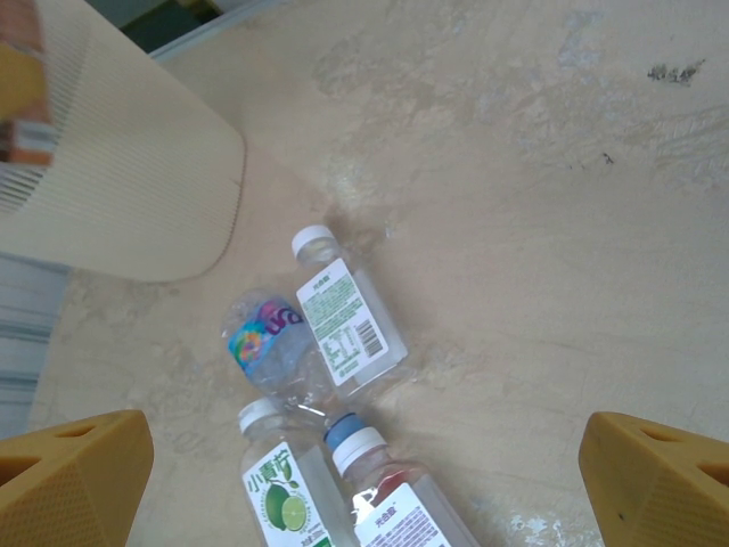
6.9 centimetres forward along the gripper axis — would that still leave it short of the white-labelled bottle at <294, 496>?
yes

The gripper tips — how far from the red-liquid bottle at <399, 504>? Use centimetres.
roughly 23.2 centimetres

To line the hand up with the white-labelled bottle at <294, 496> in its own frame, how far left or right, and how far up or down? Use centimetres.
left: 5.3 centimetres and down: 22.8 centimetres

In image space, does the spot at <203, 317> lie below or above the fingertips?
above

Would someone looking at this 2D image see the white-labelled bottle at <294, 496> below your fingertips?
yes

